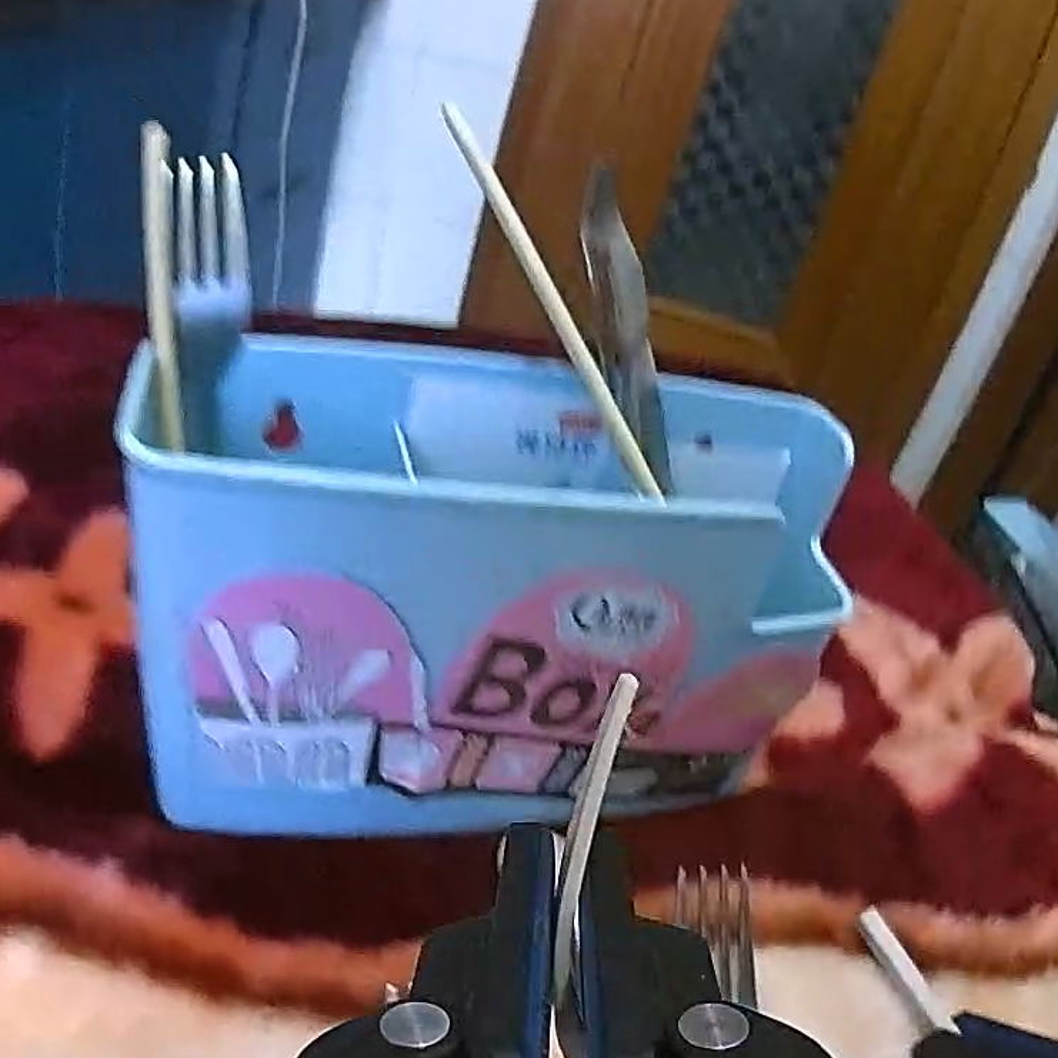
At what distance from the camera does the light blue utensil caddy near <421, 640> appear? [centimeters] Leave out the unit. 19.3
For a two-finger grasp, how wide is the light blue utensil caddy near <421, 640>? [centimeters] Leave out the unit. 12.9
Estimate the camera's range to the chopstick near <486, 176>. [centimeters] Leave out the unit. 20.0
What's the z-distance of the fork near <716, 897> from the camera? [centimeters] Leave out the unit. 24.5
